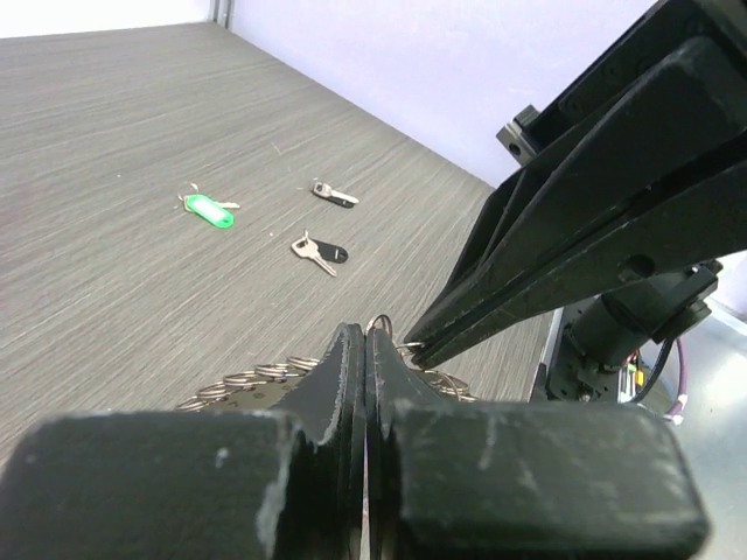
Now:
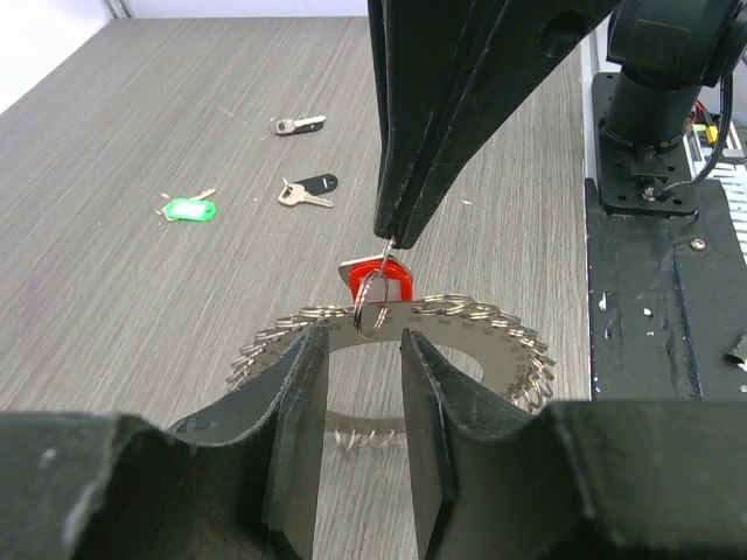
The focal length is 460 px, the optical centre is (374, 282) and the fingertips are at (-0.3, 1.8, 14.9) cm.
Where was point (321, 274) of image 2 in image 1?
[301, 329]
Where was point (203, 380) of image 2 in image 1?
[152, 368]
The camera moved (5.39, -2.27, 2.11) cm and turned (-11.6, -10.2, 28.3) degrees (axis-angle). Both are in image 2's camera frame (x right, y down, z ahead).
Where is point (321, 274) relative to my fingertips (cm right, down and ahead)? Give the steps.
Same point in image 1: (301, 329)
Lens distortion: small
Corrected for the turn = (301, 329) rotated by (11.6, 10.2, -28.3) degrees = (389, 248)
Parallax in x = 389 - 321 = 68 px
Pixels from centre = 389 - 374 = 15 px
Depth = (focal length · move right - pixels from centre · move ahead) / parallax = (460 · 5.39 - 15 · 2.11) / 68 = (2479.4 - 31.65) / 68 = 2447.75 / 68 = 36.0 cm
Right of the camera = (x - centre x) · depth / focal length = (321 - 374) · 36.0 / 460 = -4.1 cm
Down from the camera = (y - centre y) · depth / focal length = (274 - 282) · 36.0 / 460 = -0.6 cm
Offset = (right, down, depth) - fingertips = (-4.1, -0.6, 36.0) - (-0.3, 1.8, 14.9) = (-3.8, -2.4, 21.1) cm
If I closed now, would that point be between the fingertips? no
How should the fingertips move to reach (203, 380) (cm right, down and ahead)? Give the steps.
Same point in image 1: (152, 368)
Lens distortion: small
Corrected for the turn = (152, 368) rotated by (11.6, 10.2, -28.3) degrees = (287, 342)
Parallax in x = 287 - 203 = 84 px
Pixels from centre = 287 - 374 = -87 px
Depth = (focal length · move right - pixels from centre · move ahead) / parallax = (460 · 5.39 - (-87) · 2.11) / 84 = (2479.4 - (-183.57)) / 84 = 2662.97 / 84 = 31.7 cm
Right of the camera = (x - centre x) · depth / focal length = (203 - 374) · 31.7 / 460 = -11.8 cm
Down from the camera = (y - centre y) · depth / focal length = (380 - 282) · 31.7 / 460 = 6.8 cm
Offset = (right, down, depth) - fingertips = (-11.8, 6.8, 31.7) - (-0.3, 1.8, 14.9) = (-11.5, 5.0, 16.8) cm
If I closed now, would that point be between the fingertips? no
